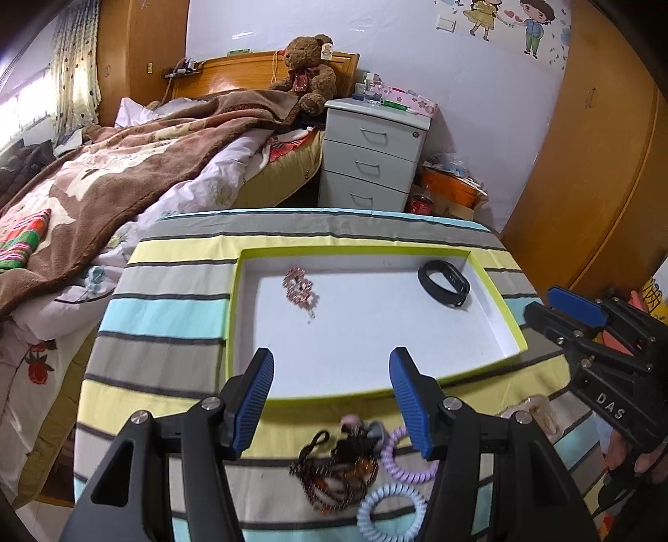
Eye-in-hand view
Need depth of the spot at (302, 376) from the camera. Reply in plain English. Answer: Approximately 20 cm.
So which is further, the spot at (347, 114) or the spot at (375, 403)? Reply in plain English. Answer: The spot at (347, 114) is further.
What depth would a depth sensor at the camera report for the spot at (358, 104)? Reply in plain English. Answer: Estimated at 84 cm.
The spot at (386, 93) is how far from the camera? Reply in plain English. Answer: Around 93 cm.
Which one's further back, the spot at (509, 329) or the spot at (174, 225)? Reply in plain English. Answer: It would be the spot at (174, 225).
